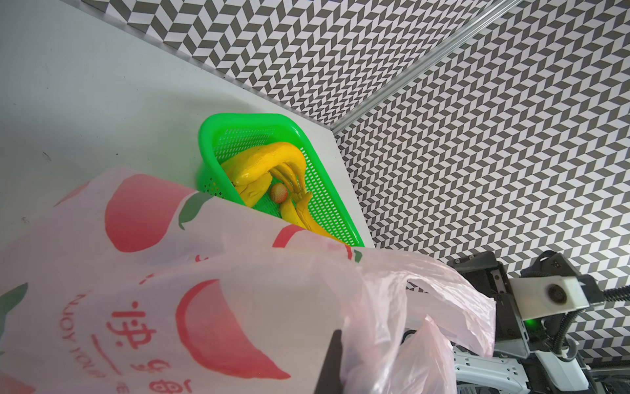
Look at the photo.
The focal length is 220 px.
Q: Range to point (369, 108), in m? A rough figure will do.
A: 0.84
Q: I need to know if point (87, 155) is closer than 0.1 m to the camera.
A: No.
